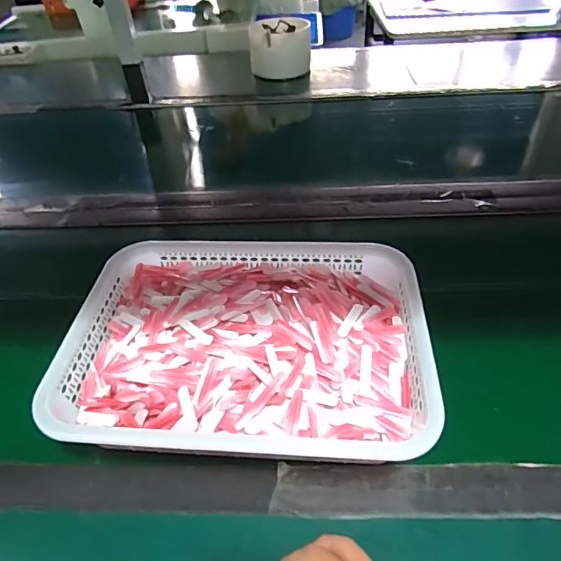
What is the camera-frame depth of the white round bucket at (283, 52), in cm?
118.7
